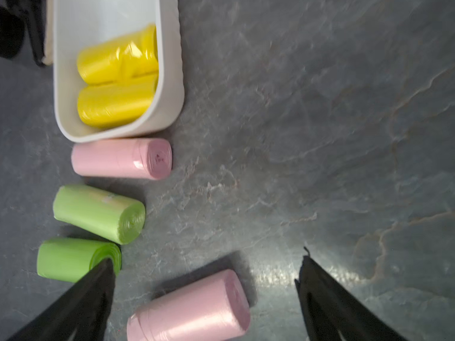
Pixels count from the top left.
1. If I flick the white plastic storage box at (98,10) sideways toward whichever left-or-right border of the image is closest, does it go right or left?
left
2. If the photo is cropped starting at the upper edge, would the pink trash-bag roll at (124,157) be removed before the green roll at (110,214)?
yes
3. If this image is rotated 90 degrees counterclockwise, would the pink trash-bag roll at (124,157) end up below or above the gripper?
below
